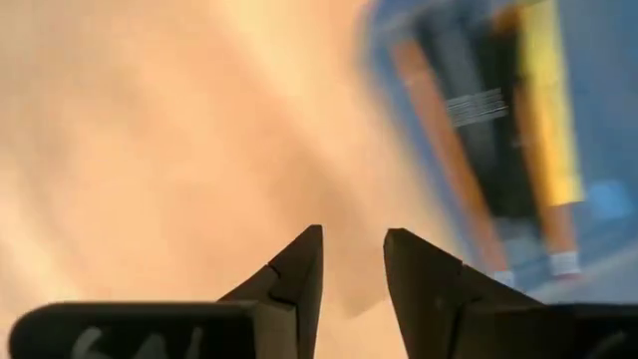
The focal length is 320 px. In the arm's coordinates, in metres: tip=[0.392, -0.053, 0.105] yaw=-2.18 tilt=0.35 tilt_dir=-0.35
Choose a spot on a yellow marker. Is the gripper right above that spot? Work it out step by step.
Yellow marker: at (547, 110)
Going straight down, the gripper lands at: (351, 204)
Gap right in the picture ~ 0.123 m
Gap up in the picture ~ 0.061 m
Picture right, in the arm's axes = (cos(yaw), sin(yaw)) = (cos(-2.18), sin(-2.18)) = (-0.572, -0.820)
Picture up, in the arm's axes = (-sin(yaw), cos(yaw)) = (0.820, -0.572)
Move = gap right * picture right + gap up * picture up = 0.123 * (-0.572, -0.820) + 0.061 * (0.820, -0.572) = (-0.020, -0.136) m
Goal = tip + move = (0.392, -0.053) + (-0.020, -0.136) = (0.372, -0.189) m
Length of the move = sqrt((-0.020)**2 + (-0.136)**2) = 0.137 m
Lined up (within 0.02 m)? 0.137 >= 0.02, so no
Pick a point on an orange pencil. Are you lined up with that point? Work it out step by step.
Orange pencil: at (438, 119)
Going straight down, the gripper lands at: (351, 204)
Gap right in the picture ~ 0.055 m
Gap up in the picture ~ 0.057 m
Picture right, in the arm's axes = (cos(yaw), sin(yaw)) = (cos(-2.18), sin(-2.18)) = (-0.572, -0.820)
Picture up, in the arm's axes = (-sin(yaw), cos(yaw)) = (0.820, -0.572)
Move = gap right * picture right + gap up * picture up = 0.055 * (-0.572, -0.820) + 0.057 * (0.820, -0.572) = (0.015, -0.078) m
Goal = tip + move = (0.392, -0.053) + (0.015, -0.078) = (0.407, -0.131) m
Length of the move = sqrt(0.015**2 + (-0.078)**2) = 0.079 m
Lined up (within 0.02 m)? 0.079 >= 0.02, so no
